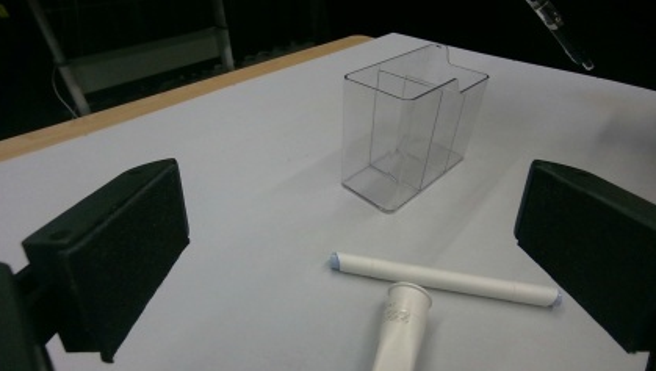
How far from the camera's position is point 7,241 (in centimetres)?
26.1

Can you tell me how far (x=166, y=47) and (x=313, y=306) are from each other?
1.801 meters

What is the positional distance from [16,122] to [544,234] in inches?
76.90

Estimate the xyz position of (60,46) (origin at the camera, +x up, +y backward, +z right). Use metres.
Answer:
(0.556, -1.344, -1.068)

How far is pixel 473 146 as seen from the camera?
1.210 ft

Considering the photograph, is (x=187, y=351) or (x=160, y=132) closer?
(x=187, y=351)

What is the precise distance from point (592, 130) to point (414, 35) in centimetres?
88.2

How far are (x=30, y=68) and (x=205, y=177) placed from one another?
5.081 ft

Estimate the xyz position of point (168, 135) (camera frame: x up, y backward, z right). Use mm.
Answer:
(58, -389, -184)

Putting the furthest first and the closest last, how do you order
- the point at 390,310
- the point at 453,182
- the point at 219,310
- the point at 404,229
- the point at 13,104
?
the point at 13,104, the point at 453,182, the point at 404,229, the point at 219,310, the point at 390,310

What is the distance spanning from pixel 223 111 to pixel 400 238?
28.9 centimetres

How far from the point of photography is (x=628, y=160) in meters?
0.345

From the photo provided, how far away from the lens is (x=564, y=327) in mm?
206

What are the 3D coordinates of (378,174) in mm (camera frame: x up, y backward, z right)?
(9, -273, 40)

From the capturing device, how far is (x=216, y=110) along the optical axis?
44.0 cm

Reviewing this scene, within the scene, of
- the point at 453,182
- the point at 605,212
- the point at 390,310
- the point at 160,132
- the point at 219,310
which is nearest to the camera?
the point at 605,212

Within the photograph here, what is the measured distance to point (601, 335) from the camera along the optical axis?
0.201m

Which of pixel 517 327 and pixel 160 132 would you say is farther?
pixel 160 132

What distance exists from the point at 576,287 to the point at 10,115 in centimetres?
194.5

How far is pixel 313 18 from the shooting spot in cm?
161.7

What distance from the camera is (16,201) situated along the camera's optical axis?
0.979ft

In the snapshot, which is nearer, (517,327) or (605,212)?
(605,212)

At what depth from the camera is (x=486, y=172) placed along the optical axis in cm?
33.1
